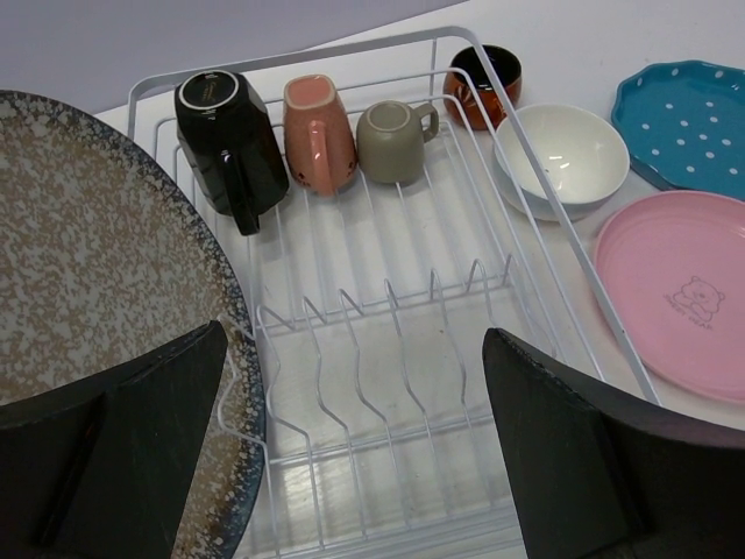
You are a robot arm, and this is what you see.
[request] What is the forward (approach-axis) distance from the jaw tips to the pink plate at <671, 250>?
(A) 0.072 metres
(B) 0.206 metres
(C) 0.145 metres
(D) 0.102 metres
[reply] (B) 0.206 metres
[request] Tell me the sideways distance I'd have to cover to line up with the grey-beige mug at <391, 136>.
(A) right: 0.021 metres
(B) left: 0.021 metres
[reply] (A) right: 0.021 metres
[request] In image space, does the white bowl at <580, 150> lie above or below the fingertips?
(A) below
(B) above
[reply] (B) above
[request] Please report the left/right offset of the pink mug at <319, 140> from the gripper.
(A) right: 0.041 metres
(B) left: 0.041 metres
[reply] (B) left: 0.041 metres
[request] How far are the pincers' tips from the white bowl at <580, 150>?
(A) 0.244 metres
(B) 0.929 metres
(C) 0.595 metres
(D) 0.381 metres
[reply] (D) 0.381 metres
